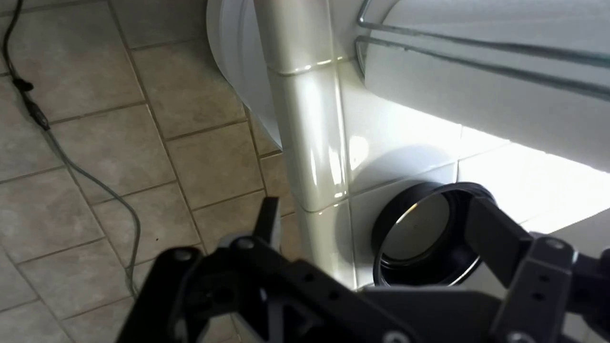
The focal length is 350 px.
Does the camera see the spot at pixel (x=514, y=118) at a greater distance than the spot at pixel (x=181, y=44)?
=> Nope
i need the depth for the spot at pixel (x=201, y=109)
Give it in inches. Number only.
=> 47.4
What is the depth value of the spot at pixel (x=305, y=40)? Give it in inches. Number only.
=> 12.0
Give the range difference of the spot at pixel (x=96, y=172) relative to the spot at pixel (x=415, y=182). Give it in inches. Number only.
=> 29.0
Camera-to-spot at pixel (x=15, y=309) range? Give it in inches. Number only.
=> 50.4
